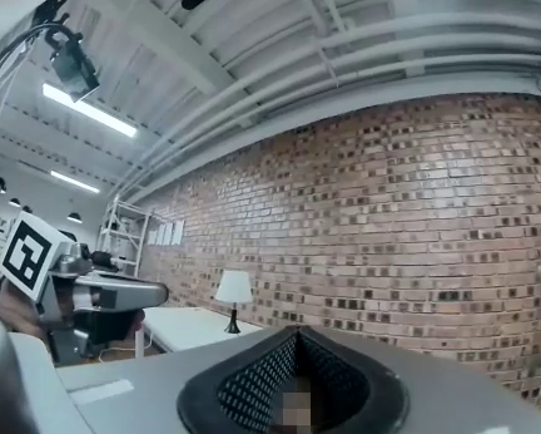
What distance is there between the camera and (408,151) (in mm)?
954

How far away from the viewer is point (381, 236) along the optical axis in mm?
913

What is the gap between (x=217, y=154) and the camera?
2.230m

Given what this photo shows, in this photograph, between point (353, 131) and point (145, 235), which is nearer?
point (353, 131)

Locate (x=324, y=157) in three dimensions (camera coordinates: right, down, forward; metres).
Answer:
(0.387, -0.439, 1.312)

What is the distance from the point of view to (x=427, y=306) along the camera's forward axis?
0.658m

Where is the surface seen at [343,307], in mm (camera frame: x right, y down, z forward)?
(391, 495, 906)

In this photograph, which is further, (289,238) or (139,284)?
(289,238)

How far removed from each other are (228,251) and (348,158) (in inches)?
46.72

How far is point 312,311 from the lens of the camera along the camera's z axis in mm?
1001

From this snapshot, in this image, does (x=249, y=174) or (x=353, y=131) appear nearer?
(x=353, y=131)

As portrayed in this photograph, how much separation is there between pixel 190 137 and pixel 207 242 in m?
1.227

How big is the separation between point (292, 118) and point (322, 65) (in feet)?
1.896

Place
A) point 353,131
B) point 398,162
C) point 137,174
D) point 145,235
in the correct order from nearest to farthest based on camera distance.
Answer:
point 398,162 < point 353,131 < point 145,235 < point 137,174

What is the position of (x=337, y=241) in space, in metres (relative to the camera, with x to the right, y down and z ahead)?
(0.393, 0.142, 1.055)

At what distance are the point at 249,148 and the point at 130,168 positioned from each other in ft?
8.409

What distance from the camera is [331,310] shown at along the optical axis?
94.2cm

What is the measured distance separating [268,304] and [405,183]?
45.12 inches

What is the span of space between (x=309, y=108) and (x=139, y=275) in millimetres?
3298

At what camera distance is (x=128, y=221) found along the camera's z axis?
3075 millimetres

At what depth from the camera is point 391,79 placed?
1.187 meters

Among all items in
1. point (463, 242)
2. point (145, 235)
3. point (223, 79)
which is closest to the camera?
point (463, 242)

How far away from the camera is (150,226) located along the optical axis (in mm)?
2914
